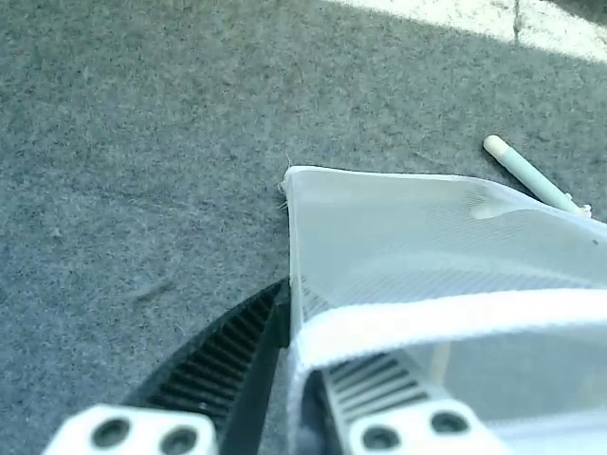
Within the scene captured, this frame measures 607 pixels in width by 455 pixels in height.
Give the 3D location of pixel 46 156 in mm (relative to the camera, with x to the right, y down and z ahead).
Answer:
(-173, -47, 292)

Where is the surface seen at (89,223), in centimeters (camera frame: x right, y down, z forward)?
(-14.2, -0.2, 28.6)

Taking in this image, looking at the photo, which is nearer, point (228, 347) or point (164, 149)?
point (228, 347)

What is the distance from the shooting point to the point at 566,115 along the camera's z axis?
0.962 ft

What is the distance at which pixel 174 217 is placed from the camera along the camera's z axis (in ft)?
0.939

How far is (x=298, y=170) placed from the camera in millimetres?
287

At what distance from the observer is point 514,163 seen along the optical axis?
0.930 ft

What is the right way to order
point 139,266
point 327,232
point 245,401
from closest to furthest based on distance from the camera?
point 245,401 → point 327,232 → point 139,266

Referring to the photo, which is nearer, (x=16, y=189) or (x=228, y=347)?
(x=228, y=347)

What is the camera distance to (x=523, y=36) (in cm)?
30.1

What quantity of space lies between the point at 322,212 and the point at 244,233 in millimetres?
56

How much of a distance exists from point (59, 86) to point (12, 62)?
40mm

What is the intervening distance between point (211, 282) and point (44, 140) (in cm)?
15.1

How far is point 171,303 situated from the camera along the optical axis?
279mm

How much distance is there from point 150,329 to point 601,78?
349 millimetres

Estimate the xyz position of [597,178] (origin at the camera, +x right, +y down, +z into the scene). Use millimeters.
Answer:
(197, -32, 288)

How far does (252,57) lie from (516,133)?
0.616ft

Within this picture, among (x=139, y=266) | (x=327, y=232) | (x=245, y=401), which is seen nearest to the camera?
(x=245, y=401)

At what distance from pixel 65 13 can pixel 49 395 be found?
261mm

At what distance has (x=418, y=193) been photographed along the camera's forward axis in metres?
0.276

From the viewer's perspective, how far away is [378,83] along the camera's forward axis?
0.974 feet

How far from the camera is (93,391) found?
0.273 meters

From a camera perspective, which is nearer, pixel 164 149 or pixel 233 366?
pixel 233 366
